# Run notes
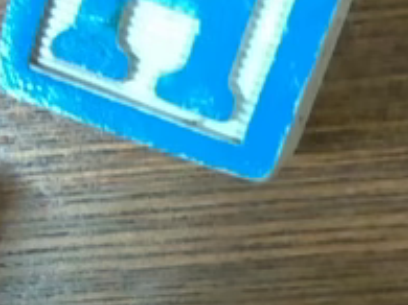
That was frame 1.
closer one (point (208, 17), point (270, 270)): point (208, 17)
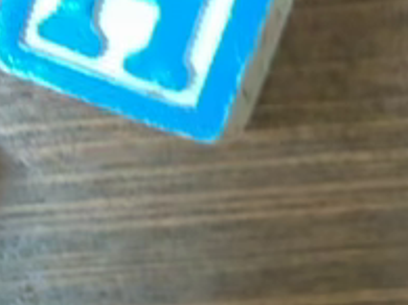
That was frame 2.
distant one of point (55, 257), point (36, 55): point (55, 257)
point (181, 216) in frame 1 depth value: 10 centimeters
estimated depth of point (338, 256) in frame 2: 12 centimeters
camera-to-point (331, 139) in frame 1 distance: 10 centimeters
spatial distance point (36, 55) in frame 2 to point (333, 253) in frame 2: 6 centimeters
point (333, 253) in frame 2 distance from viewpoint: 12 centimeters
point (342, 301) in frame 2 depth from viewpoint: 12 centimeters
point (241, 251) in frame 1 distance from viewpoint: 10 centimeters
